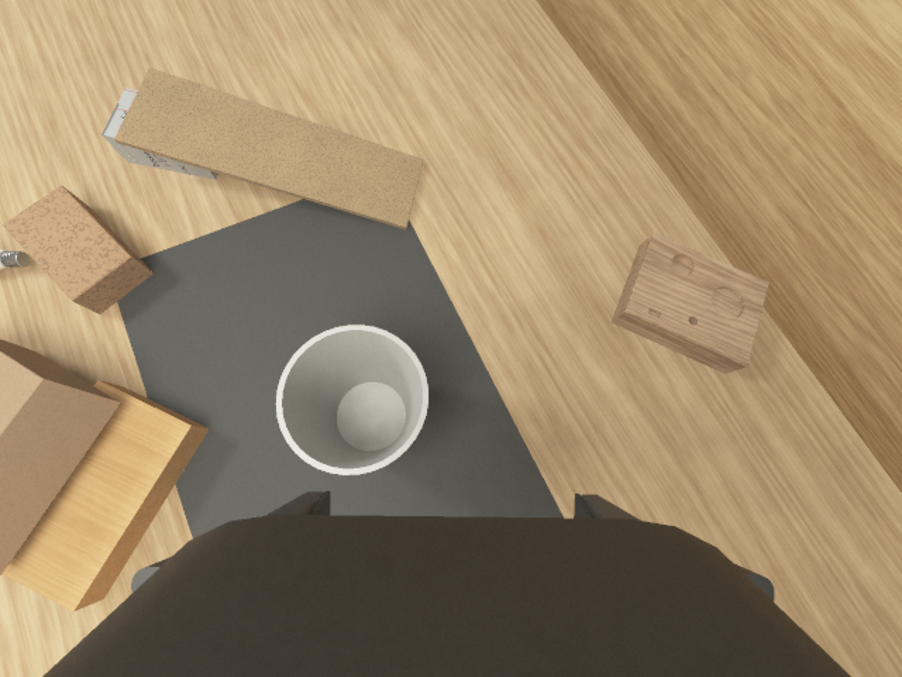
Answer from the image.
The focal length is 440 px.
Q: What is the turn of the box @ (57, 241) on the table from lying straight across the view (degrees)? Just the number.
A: 43
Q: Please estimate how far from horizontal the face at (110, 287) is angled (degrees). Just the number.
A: 90
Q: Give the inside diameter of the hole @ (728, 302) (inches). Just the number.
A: 1.0
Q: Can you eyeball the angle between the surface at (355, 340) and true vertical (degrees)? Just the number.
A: 8
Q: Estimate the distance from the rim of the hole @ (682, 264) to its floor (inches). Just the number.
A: 0.2
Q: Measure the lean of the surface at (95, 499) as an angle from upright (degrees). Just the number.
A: 90
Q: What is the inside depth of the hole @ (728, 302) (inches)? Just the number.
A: 0.2
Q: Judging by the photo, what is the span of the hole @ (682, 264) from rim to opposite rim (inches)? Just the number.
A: 0.7
